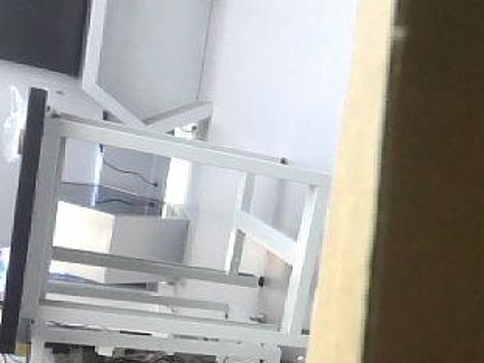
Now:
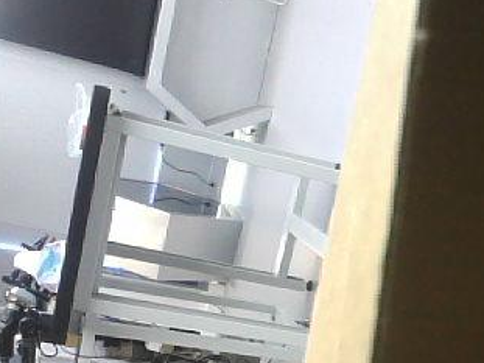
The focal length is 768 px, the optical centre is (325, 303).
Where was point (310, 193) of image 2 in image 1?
[257, 189]
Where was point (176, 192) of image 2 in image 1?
[118, 193]
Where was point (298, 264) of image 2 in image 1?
[248, 260]
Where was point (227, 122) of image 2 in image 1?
[168, 120]
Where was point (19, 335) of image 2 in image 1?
out of view
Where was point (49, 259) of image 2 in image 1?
out of view
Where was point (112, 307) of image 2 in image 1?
[61, 313]
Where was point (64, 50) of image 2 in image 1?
out of view
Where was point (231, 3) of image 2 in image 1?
out of view
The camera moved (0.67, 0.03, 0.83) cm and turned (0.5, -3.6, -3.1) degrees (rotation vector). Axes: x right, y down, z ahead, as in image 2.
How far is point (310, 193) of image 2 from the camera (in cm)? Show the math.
Same point in image 1: (257, 189)
Lens distortion: small
With the camera's turn undone = (257, 189) rotated by (-0.5, 3.6, 3.1) degrees = (312, 194)
Disparity in x = 312 - 310 = 2 px, too small to triangulate
Depth ≈ 386.2 cm
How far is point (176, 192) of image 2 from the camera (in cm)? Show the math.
Same point in image 1: (118, 193)
Lens distortion: small
With the camera's turn undone = (118, 193) rotated by (-0.5, 3.6, 3.1) degrees = (175, 192)
Disparity in x = 175 - 176 = -1 px, too small to triangulate
Depth ≈ 561.6 cm
